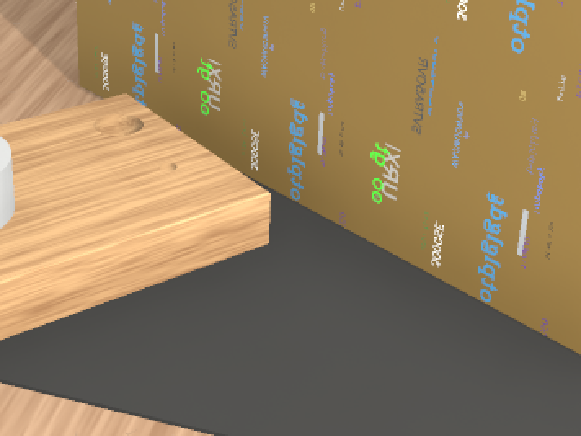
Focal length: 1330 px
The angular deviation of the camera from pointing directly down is 60°.
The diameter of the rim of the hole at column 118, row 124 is 1.7 cm.
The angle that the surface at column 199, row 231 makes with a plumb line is 0°.
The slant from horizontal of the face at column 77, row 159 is 0°.
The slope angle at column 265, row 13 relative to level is 90°.
